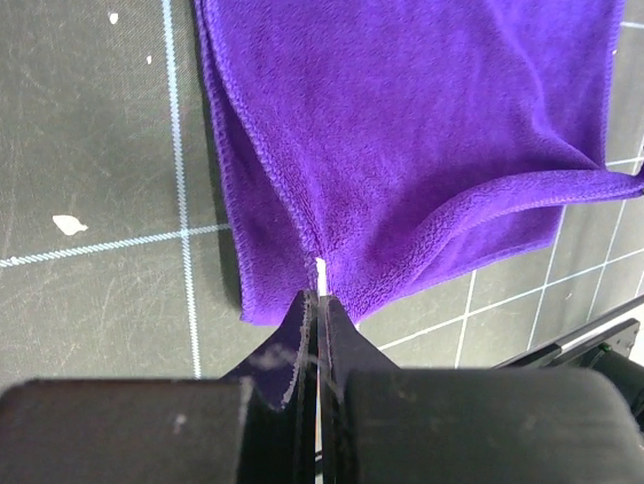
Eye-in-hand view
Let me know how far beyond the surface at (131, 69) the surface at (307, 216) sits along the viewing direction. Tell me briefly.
Depth difference is 4.0 centimeters.

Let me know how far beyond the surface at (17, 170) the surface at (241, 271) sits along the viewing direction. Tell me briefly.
Depth difference is 5.0 centimeters.

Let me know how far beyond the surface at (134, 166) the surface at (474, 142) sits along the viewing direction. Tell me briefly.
Depth difference is 8.9 centimeters.

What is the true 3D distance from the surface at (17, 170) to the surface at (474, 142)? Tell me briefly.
Estimated: 23.7 centimeters.

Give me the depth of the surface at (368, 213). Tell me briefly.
It's roughly 24.4 centimeters from the lens.

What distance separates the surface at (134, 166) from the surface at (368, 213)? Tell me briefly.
My estimate is 11.9 centimeters.

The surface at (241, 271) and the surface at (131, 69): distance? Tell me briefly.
It's about 9.7 centimeters.

